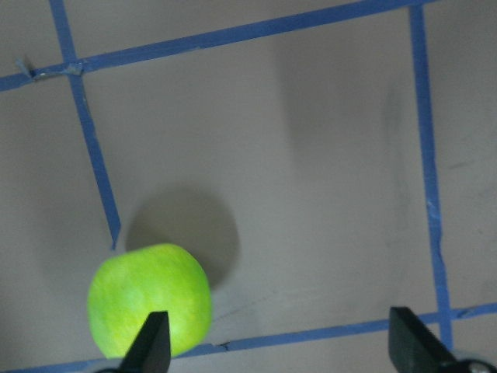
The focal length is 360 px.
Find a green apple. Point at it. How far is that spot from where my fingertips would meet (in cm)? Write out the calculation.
Where the fingertips would meet: at (277, 319), depth ≈ 16.0 cm
Green apple: at (158, 277), depth ≈ 22.8 cm
Ahead = object depth - fingertip depth = 22.8 - 16.0 = 6.8 cm
Right of the fingertips ≈ -7.1 cm
Down from the fingertips ≈ -0.1 cm
Distance = √(ahead² + right² + down²) = √(6.8² + (-7.1)² + (-0.1)²) = 9.8 cm
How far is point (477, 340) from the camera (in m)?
0.29
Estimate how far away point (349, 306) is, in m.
0.29
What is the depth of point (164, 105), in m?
0.26
